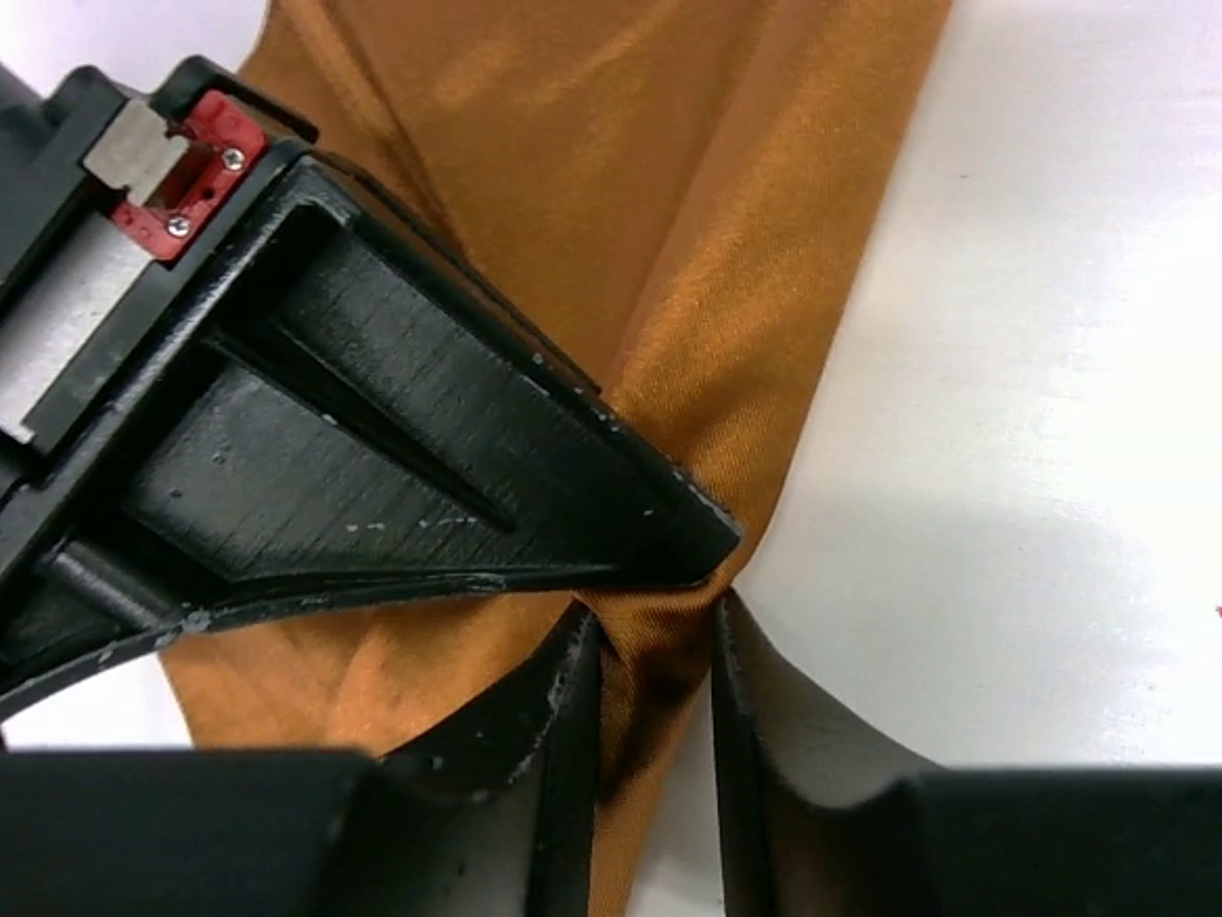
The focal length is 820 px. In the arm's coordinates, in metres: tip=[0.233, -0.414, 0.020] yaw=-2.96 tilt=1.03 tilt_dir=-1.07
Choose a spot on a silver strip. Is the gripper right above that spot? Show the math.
Silver strip: pixel (99, 262)
Spot straight below the gripper: (679, 606)
Offset right in the picture ~ -0.031 m
Offset up in the picture ~ 0.044 m
Picture right, in the arm's axes = (cos(yaw), sin(yaw)) = (cos(-2.96), sin(-2.96)) = (-0.984, -0.181)
Picture up, in the arm's axes = (-sin(yaw), cos(yaw)) = (0.181, -0.984)
Move = offset right * picture right + offset up * picture up = -0.031 * (-0.984, -0.181) + 0.044 * (0.181, -0.984) = (0.038, -0.038) m
Goal = tip + move = (0.233, -0.414) + (0.038, -0.038) = (0.271, -0.452) m
Distance to move = sqrt(0.038**2 + (-0.038)**2) = 0.054 m
Lined up (within 0.02 m)? 0.054 >= 0.02, so no
